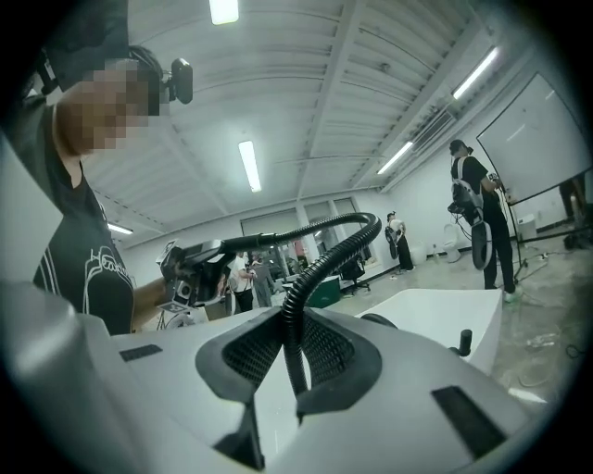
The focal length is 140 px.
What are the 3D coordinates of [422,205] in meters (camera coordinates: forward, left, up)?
(2.873, -3.281, 0.846)

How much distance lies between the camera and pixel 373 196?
3.83 metres

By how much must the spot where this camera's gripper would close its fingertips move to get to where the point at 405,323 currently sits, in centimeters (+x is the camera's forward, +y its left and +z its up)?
(64.5, -78.4, -56.1)

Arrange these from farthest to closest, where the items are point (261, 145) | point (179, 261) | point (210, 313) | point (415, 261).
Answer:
1. point (415, 261)
2. point (210, 313)
3. point (261, 145)
4. point (179, 261)

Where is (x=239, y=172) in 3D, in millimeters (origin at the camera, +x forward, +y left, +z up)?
(2133, 948, 1089)

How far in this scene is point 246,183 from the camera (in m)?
2.48

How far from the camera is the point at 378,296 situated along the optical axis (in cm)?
221.5

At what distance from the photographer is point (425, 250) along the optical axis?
291.6cm

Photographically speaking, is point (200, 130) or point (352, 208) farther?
point (352, 208)

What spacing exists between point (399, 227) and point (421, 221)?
0.86 meters

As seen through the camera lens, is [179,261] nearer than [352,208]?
Yes

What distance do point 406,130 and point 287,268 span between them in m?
3.72

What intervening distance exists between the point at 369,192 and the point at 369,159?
4.455 ft

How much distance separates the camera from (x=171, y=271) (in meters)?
0.21

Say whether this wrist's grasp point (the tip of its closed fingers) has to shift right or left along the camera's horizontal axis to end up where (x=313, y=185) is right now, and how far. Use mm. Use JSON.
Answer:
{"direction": "right", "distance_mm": 434}

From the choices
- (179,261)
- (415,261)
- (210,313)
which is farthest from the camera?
(415,261)

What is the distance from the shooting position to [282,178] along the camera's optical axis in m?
2.66

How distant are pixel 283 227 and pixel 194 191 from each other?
2116 millimetres

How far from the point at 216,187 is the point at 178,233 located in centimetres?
183.7

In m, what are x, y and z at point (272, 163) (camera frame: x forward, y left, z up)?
(2.129, 0.381, 1.220)

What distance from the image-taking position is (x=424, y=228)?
2.94 metres

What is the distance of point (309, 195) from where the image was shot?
3.47m

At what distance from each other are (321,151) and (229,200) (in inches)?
82.17

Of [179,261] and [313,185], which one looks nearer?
[179,261]

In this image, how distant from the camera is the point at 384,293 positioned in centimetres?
224.6

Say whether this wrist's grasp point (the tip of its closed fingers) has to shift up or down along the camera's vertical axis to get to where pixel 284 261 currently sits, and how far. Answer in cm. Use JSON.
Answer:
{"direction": "down", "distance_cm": 52.8}

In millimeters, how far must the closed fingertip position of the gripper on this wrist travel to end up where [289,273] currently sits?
3291
